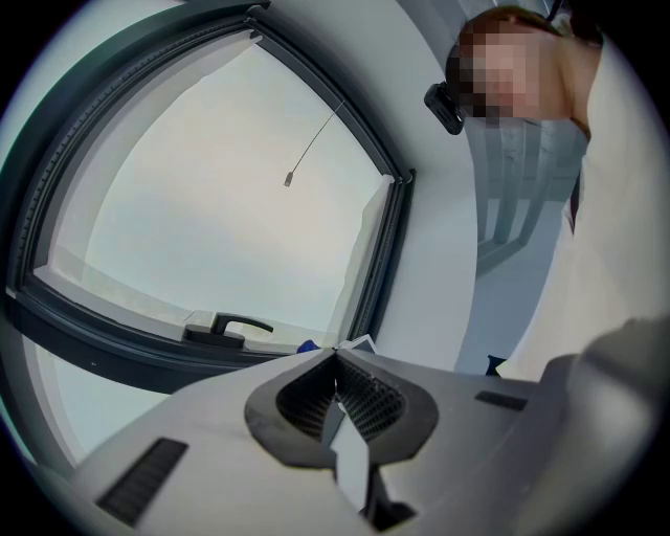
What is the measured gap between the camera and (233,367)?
0.766 ft

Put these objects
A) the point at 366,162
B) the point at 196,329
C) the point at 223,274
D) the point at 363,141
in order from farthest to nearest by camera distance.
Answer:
the point at 366,162 > the point at 363,141 > the point at 223,274 > the point at 196,329

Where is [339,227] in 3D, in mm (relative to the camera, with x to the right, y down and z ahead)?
(17, -131, 487)

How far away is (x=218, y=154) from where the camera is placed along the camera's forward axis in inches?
9.15

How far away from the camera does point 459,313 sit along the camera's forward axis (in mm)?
366

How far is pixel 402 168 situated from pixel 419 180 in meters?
0.11

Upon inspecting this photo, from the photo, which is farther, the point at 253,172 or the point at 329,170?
the point at 329,170

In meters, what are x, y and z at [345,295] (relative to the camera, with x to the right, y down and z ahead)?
(0.040, 0.090, 0.534)

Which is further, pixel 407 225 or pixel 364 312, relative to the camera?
pixel 407 225

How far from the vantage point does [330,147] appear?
422 mm

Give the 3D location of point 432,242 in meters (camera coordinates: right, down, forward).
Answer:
(0.337, -0.093, 0.488)

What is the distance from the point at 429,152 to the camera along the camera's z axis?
518 mm

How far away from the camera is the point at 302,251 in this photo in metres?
0.40

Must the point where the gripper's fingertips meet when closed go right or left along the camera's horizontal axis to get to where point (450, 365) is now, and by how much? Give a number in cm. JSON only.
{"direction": "right", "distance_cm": 30.3}

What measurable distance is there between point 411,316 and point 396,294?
91 mm

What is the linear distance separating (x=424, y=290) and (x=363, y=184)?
43.1cm

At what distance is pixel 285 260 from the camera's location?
0.37 metres

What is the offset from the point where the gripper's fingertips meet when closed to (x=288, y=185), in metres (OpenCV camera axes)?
(-0.095, -0.212, 0.163)

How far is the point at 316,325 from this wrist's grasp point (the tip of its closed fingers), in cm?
37.3

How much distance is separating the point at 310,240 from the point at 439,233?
0.43m

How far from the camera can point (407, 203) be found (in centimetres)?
59.9

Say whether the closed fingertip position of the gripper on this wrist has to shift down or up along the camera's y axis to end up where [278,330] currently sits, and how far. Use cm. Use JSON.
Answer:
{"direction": "down", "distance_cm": 10.1}

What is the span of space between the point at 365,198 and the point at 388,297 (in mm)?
374

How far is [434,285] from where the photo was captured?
1.440ft

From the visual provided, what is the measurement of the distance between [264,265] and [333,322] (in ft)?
0.97

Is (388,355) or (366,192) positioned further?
(366,192)

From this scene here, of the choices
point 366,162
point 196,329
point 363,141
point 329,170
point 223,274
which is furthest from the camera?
point 366,162
